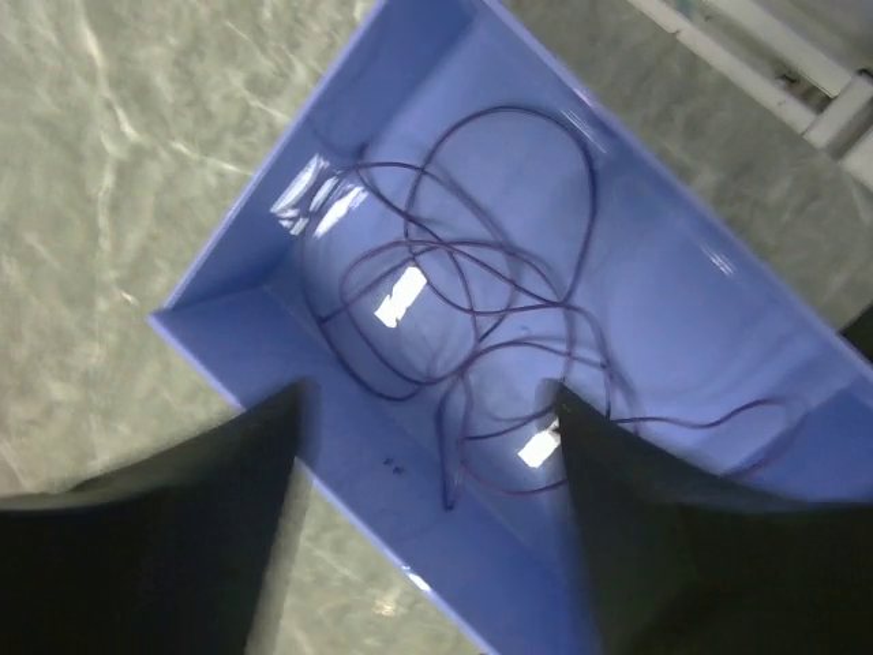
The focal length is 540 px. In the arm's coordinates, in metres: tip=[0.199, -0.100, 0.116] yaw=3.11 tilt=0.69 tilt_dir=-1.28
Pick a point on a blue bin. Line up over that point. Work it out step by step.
Blue bin: at (711, 335)
Going straight down, the gripper lands at: (494, 316)
Error right in the picture ~ 0.093 m
Error up in the picture ~ -0.004 m
Picture right, in the arm's axes = (cos(yaw), sin(yaw)) = (cos(3.11), sin(3.11)) = (-1.000, 0.032)
Picture up, in the arm's axes = (-sin(yaw), cos(yaw)) = (-0.032, -1.000)
Move = error right * picture right + error up * picture up = 0.093 * (-1.000, 0.032) + (-0.004) * (-0.032, -1.000) = (-0.093, 0.007) m
Target = tip + move = (0.199, -0.100) + (-0.093, 0.007) = (0.106, -0.093) m
Length of the move = sqrt((-0.093)**2 + 0.007**2) = 0.093 m
Lined up already (within 0.02 m)? 0.093 >= 0.02, so no
